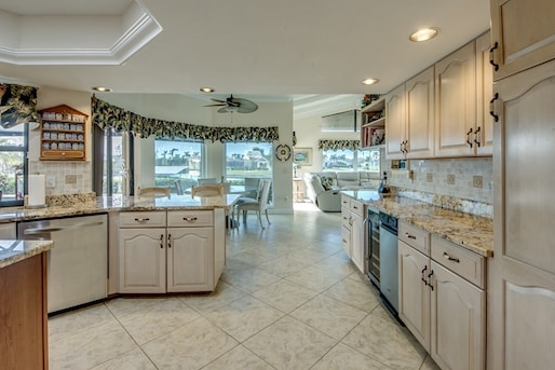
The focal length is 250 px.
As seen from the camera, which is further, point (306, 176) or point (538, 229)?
point (306, 176)

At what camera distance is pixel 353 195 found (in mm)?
3093

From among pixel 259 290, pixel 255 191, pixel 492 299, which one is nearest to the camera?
pixel 492 299

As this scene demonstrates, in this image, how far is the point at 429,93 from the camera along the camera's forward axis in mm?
1971

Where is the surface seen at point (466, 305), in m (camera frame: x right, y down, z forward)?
(0.96, 0.61, 1.21)

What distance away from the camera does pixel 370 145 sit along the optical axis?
3385 millimetres

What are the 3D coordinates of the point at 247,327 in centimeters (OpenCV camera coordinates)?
(-22, 113, 205)

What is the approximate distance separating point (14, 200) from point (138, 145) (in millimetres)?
2179

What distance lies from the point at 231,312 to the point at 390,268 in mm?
1426

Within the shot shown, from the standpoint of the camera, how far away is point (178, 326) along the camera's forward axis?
210cm

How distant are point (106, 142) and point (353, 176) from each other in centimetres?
646

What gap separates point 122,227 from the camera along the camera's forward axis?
2500 millimetres

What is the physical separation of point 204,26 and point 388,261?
7.22 feet

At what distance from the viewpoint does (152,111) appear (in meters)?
4.95

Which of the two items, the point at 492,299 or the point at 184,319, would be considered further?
the point at 184,319

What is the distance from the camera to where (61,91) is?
280 cm

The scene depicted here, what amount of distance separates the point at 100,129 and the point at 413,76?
12.7 feet

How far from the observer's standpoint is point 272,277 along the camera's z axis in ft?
9.63

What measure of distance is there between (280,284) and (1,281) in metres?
2.11

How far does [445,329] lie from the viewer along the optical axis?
4.49ft

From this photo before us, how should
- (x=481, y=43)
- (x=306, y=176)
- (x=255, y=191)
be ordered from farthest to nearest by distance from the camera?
(x=306, y=176) > (x=255, y=191) > (x=481, y=43)

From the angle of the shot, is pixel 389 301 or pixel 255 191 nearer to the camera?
pixel 389 301

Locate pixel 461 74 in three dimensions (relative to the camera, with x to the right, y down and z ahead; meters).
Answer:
(1.27, -0.76, 1.60)
